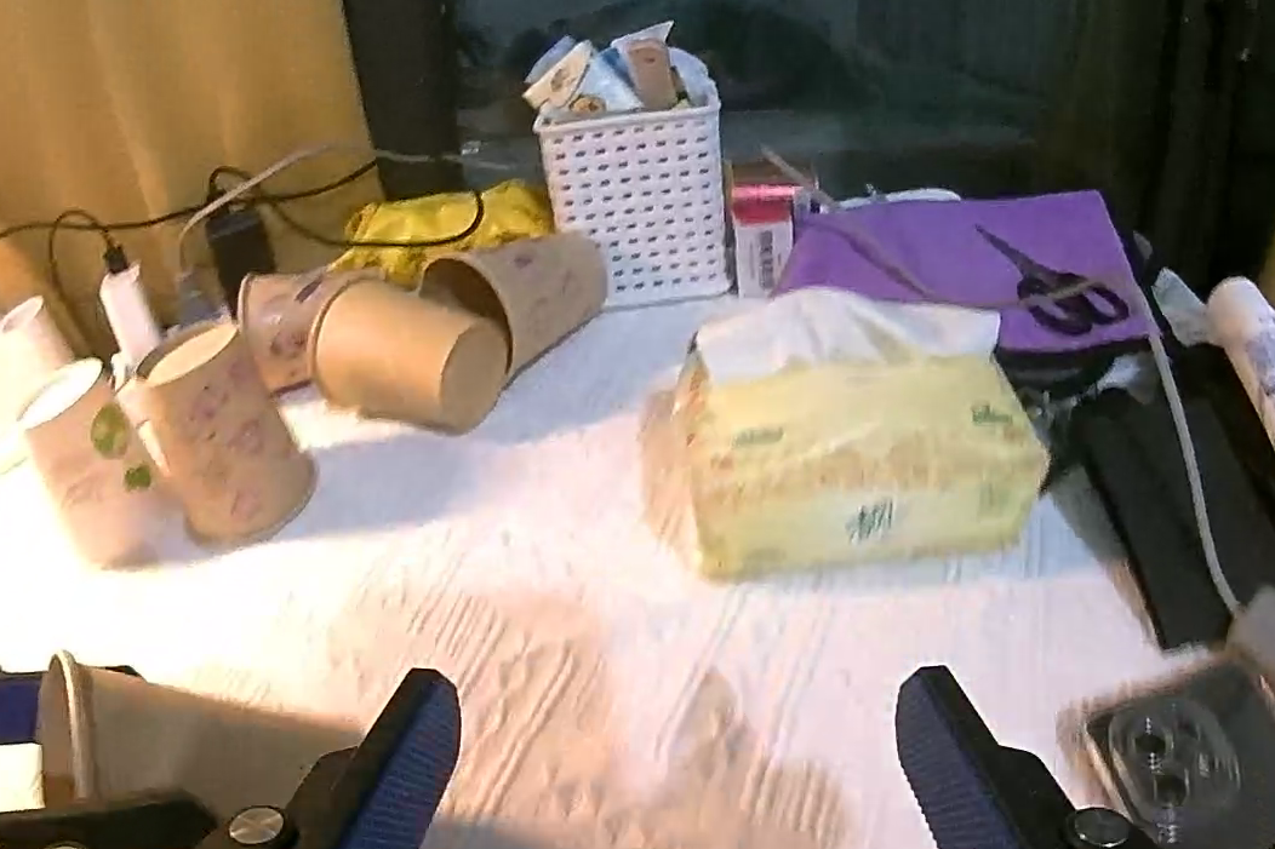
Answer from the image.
Q: Before I do anything, I need to know how wide the tissue box near column 839, row 464 is.
A: about 6.6 centimetres
Q: Tell me the distance from the camera to the tissue box near column 839, row 464.
A: about 23.1 centimetres
